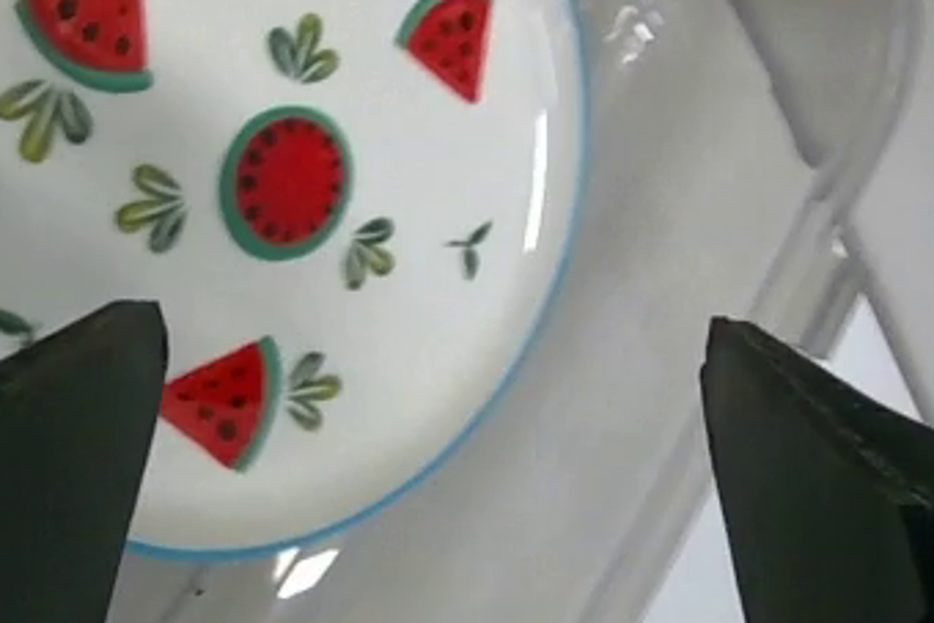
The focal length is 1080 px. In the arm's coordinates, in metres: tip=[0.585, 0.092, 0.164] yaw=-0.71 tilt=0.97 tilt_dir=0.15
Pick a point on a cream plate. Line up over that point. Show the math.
Cream plate: pixel (234, 64)
Where the gripper would land: (39, 196)
Error right in the picture ≈ 0.050 m
Error up in the picture ≈ 0.027 m
Picture right, in the arm's axes = (cos(yaw), sin(yaw)) = (cos(-0.71), sin(-0.71)) = (0.758, -0.652)
Picture up, in the arm's axes = (-sin(yaw), cos(yaw)) = (0.652, 0.758)
Move = error right × picture right + error up × picture up = 0.050 × (0.758, -0.652) + 0.027 × (0.652, 0.758) = (0.056, -0.012) m
Goal = tip + move = (0.585, 0.092) + (0.056, -0.012) = (0.641, 0.080) m
Distance to move = √(0.056² + (-0.012)²) = 0.057 m
Lined up already (within 0.02 m)? 0.057 ≥ 0.02, so no
